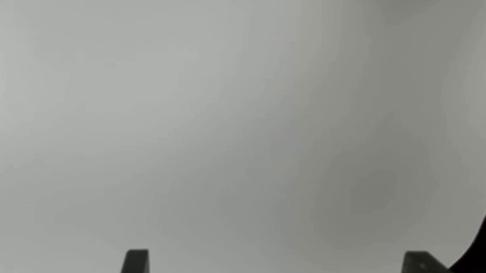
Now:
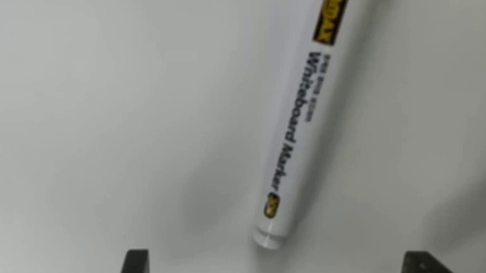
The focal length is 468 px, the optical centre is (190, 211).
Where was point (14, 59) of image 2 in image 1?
out of view
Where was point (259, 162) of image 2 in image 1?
out of view
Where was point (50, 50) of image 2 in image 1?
out of view
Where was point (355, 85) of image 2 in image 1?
out of view
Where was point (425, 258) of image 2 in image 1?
on the gripper
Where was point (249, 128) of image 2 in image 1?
out of view
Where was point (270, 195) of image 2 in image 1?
out of view
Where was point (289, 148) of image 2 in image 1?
out of view
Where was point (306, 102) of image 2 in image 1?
out of view
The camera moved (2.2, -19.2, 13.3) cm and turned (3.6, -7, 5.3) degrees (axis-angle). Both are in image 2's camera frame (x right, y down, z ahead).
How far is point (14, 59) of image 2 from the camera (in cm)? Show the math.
In image 1: out of view, so can't triangulate
Depth by eye ≈ 15.0 cm
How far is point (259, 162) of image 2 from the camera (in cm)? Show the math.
In image 1: out of view, so can't triangulate
Depth by eye ≈ 16.1 cm
